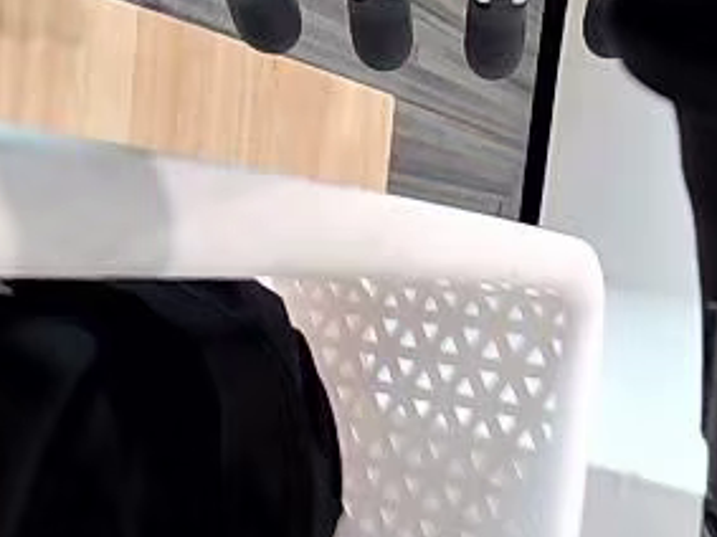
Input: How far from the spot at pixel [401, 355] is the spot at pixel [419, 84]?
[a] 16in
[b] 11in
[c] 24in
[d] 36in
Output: d
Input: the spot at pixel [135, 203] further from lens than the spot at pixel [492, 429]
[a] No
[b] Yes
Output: a
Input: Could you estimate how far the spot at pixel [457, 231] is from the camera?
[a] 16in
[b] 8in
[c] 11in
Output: b
